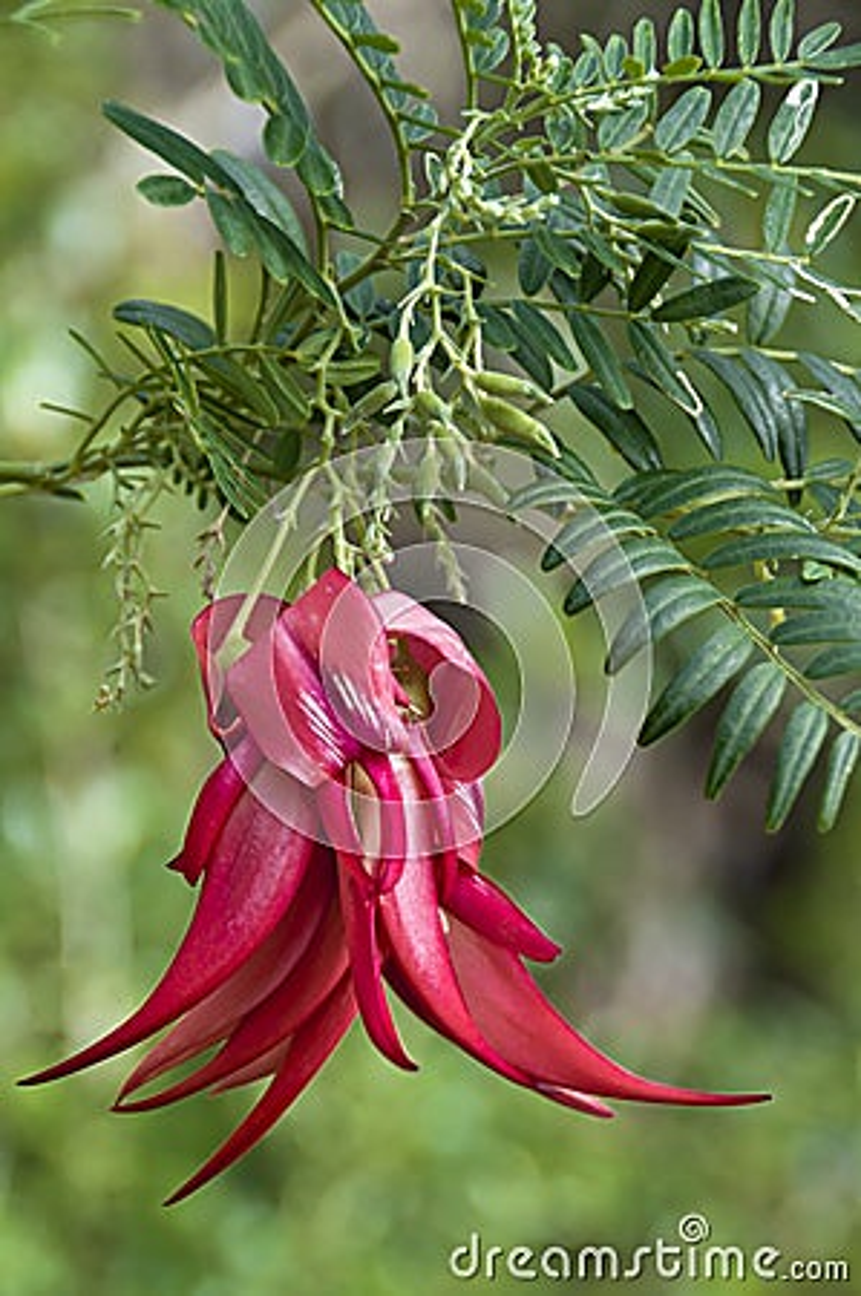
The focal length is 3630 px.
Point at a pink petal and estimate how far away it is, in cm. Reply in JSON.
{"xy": [548, 1032], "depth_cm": 51.6}
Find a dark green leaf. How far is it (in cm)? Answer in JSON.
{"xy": [686, 488], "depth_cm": 56.7}
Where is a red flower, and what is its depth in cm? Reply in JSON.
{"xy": [349, 871], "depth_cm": 50.0}
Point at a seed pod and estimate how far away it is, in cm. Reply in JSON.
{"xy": [519, 424], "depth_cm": 52.4}
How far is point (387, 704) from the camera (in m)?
0.51
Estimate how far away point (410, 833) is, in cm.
50.3
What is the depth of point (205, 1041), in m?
0.52
